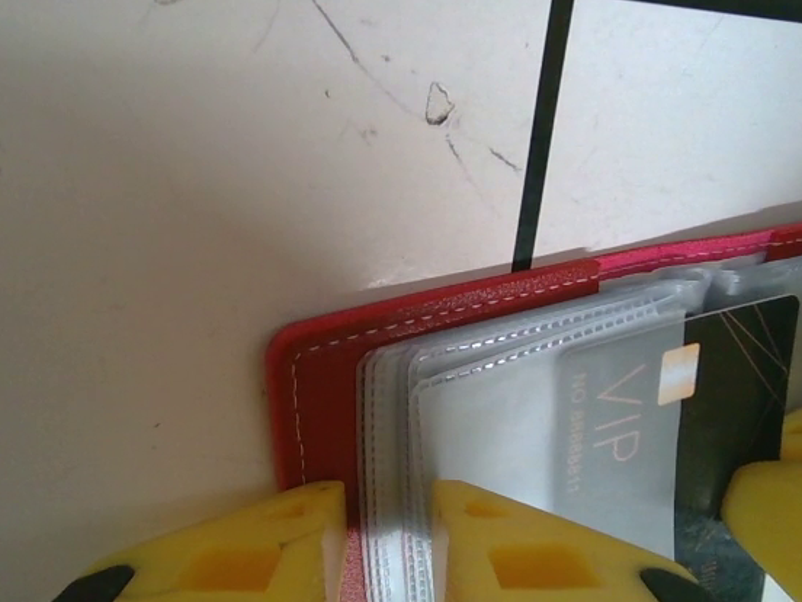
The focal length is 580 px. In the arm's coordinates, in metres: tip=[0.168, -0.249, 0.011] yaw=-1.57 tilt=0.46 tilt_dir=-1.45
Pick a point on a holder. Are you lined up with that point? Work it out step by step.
Holder: pixel (350, 335)
Where the gripper would land: (385, 506)
Gap right in the picture ≈ -0.005 m
Gap up in the picture ≈ 0.032 m
Picture right, in the arm's axes = (cos(yaw), sin(yaw)) = (cos(-1.57), sin(-1.57)) = (0.001, -1.000)
Picture up, in the arm's axes = (-sin(yaw), cos(yaw)) = (1.000, 0.001)
Move = gap right * picture right + gap up * picture up = -0.005 * (0.001, -1.000) + 0.032 * (1.000, 0.001) = (0.032, 0.005) m
New position = tip + move = (0.168, -0.249) + (0.032, 0.005) = (0.200, -0.244) m
Length of the move = sqrt(0.032^2 + 0.005^2) = 0.032 m
Lined up (within 0.02 m)? 0.032 >= 0.02, so no
